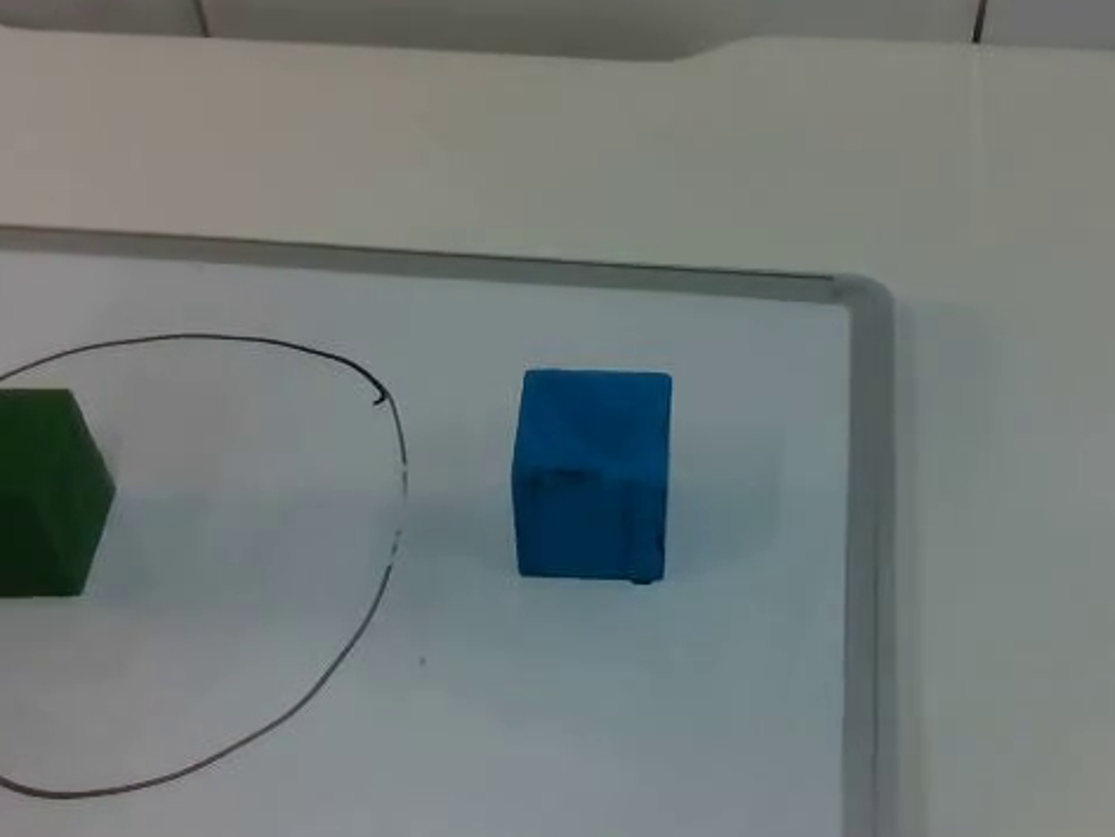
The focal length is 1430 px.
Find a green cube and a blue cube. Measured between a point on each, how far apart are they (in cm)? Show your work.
Green cube: at (10, 493), depth: about 44.0 cm
Blue cube: at (597, 475), depth: about 44.8 cm
Gap in the image plane: about 17.7 cm
Depth gap = 44.8 - 44.0 = 0.8 cm
Total distance = sqrt(gap in the image plane^2 + depth gap^2) = sqrt(17.7^2 + 0.8^2) = 17.7 cm
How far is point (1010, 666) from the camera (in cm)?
46.1
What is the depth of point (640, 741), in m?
0.442
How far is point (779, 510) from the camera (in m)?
0.504
